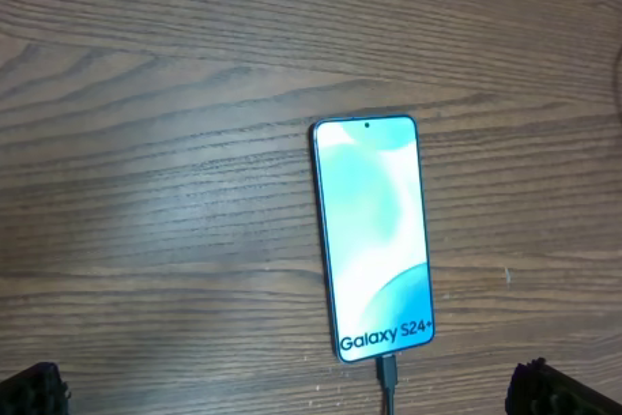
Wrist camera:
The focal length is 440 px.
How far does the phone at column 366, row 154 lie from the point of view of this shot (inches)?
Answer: It's about 11.1 in away.
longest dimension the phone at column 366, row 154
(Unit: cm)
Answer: Roughly 15.4 cm at its longest.
